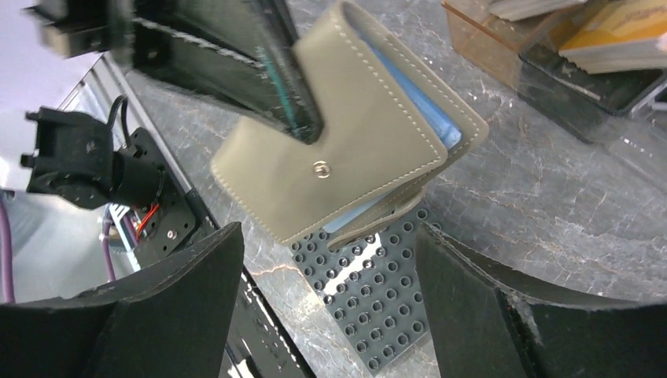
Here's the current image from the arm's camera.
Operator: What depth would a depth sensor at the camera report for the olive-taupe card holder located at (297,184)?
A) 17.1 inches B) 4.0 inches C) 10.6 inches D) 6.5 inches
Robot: D
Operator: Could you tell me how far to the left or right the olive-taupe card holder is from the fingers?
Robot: 0.6 inches to the left.
